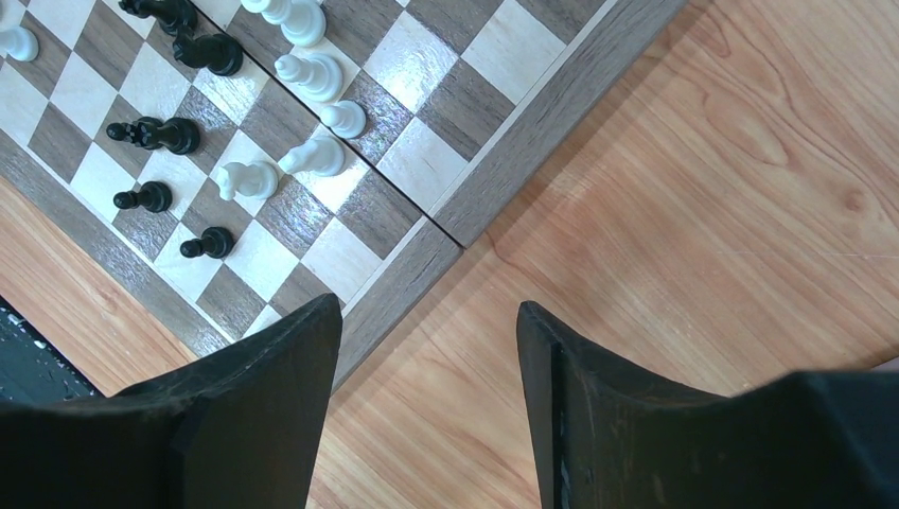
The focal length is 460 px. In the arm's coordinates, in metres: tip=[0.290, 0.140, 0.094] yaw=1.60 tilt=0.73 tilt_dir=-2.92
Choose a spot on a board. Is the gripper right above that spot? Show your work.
Board: pixel (398, 284)
Spot straight below the gripper: (462, 261)
Offset right in the image ≈ -0.027 m
Offset up in the image ≈ -0.006 m
Image right, in the arm's axes = (cos(yaw), sin(yaw)) = (cos(1.60), sin(1.60)) = (-0.029, 1.000)
Image up, in the arm's axes = (-sin(yaw), cos(yaw)) = (-1.000, -0.029)
Move = offset right × image right + offset up × image up = -0.027 × (-0.029, 1.000) + (-0.006) × (-1.000, -0.029) = (0.007, -0.027) m
Target = tip + move = (0.290, 0.140) + (0.007, -0.027) = (0.297, 0.113) m
Length of the move = √(0.007² + (-0.027)²) = 0.028 m
Lined up (within 0.02 m)? 0.028 ≥ 0.02, so no
